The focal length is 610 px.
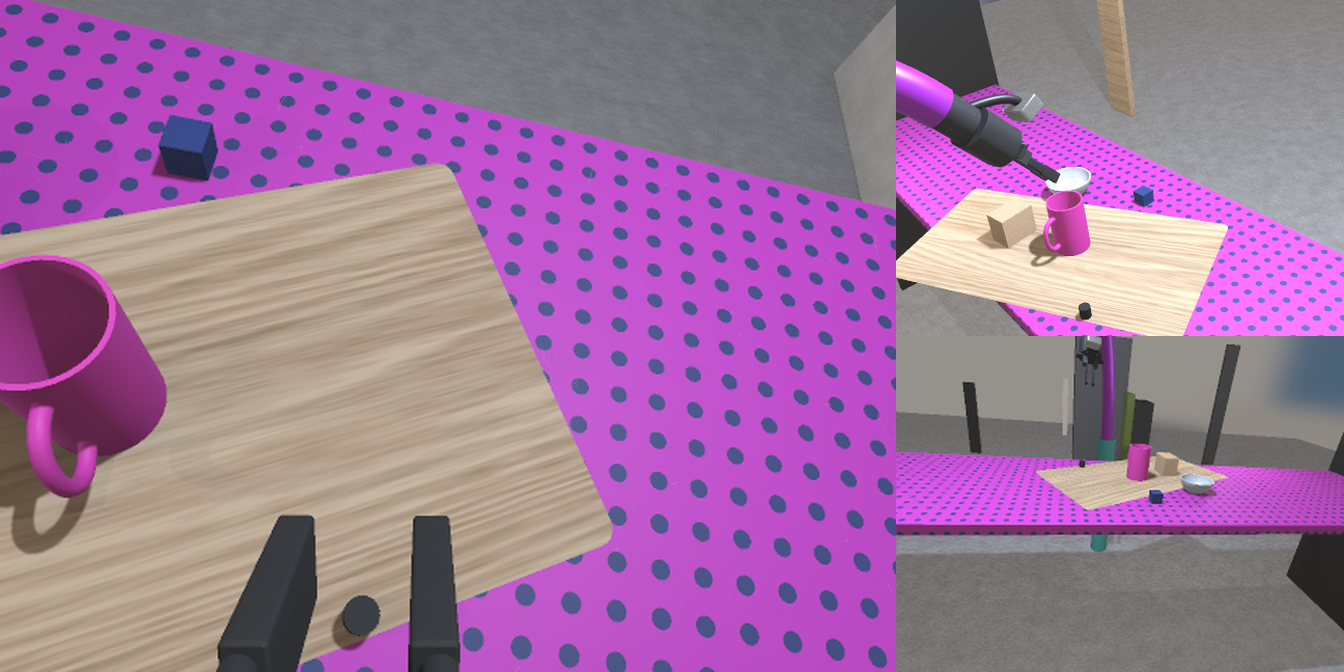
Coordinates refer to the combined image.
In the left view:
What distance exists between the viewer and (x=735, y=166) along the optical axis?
4.933ft

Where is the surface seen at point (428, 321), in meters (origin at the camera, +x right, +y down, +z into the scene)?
(-0.015, -0.010, 0.450)

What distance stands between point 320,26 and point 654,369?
1.330 m

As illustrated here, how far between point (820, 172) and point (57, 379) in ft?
5.708

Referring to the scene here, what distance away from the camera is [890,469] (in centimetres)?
46.7

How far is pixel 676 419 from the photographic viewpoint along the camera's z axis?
0.452 m

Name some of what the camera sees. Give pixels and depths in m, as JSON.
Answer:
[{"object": "block", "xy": [190, 147], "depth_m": 0.443}, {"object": "mug", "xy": [46, 339], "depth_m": 0.350}, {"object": "cap", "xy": [362, 615], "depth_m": 0.332}]

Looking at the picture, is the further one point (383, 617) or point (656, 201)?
point (656, 201)

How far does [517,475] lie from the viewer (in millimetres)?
409

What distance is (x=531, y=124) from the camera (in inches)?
22.19

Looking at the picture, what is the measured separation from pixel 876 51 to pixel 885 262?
4.579ft

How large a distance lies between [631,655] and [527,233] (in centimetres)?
31.5

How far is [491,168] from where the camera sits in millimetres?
531

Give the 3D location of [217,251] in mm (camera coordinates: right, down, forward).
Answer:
(-170, -62, 443)

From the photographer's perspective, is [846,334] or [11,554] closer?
[11,554]

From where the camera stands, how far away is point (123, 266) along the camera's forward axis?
1.392 feet

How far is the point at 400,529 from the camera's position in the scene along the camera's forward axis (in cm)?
37.8
